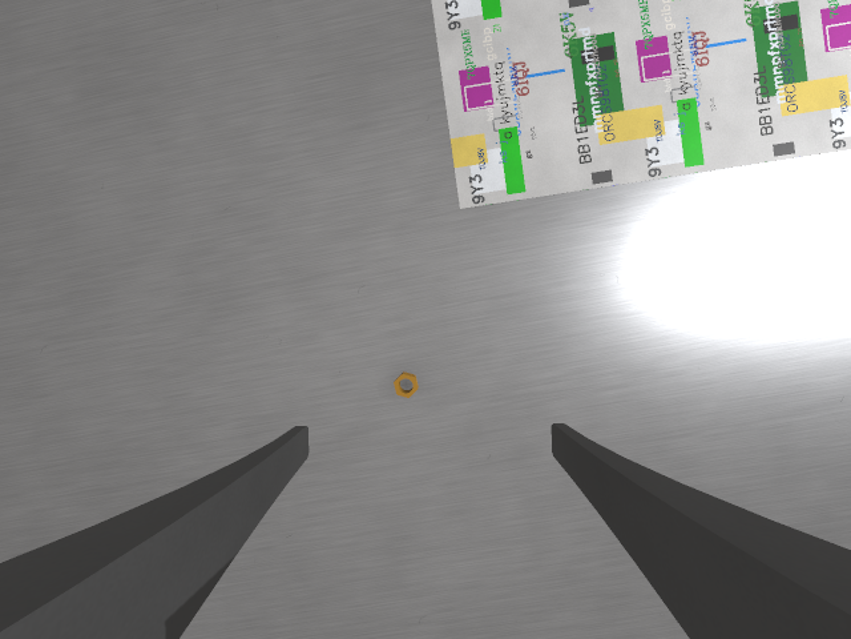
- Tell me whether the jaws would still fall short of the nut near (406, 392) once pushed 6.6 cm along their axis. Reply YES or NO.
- NO.
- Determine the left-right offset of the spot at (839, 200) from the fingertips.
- 23 cm to the right.
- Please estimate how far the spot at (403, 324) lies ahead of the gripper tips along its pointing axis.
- Around 6 cm.
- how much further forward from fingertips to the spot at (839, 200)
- Around 5 cm.
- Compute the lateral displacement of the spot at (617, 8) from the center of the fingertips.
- 11 cm to the right.
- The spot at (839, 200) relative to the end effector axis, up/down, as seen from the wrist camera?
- 12 cm up.
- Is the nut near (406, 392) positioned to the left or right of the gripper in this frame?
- Left.
